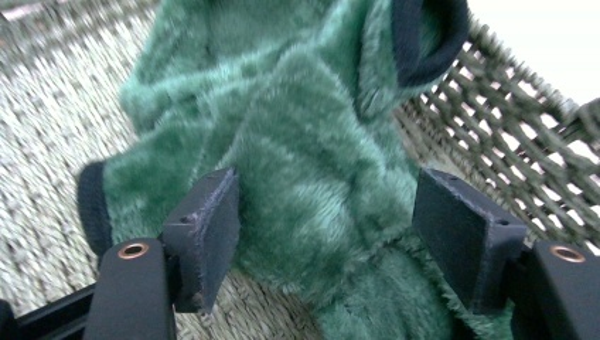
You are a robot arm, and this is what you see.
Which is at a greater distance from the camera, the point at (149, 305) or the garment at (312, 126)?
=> The garment at (312, 126).
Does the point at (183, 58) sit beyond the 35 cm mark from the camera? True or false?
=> False.
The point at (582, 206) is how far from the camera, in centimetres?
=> 12.2 cm.
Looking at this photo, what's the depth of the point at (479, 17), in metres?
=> 0.118 m.
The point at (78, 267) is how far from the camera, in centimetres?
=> 14.7 cm.
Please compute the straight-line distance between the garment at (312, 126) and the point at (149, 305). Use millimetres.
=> 72 mm.
